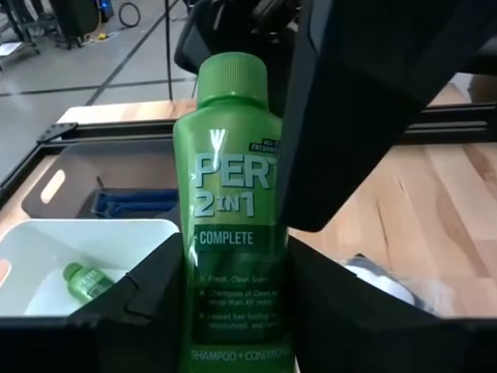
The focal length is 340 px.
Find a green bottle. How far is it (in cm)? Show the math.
Position in the image: (89, 283)
Opposite edges: (71, 294), (97, 268)
Span in pixels = √((97 - 71)² + (294 - 268)²) = 37 px
Real span ≈ 3.9 cm
Depth = focal length · real span / span in pixels = 340 · 3.9 / 37 = 35.8 cm
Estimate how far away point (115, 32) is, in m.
4.085
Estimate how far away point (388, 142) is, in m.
0.071
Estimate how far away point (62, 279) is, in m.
0.395
